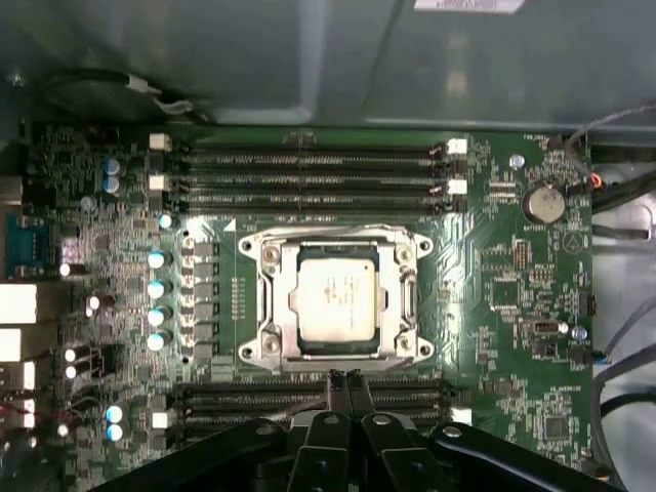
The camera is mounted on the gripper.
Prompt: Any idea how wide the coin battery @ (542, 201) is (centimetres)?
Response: 2.4

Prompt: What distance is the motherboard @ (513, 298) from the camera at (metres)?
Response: 0.224

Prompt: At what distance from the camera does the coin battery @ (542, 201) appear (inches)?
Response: 8.6

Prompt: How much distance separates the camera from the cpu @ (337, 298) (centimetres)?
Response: 21.1

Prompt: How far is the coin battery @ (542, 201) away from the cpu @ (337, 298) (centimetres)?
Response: 12.4

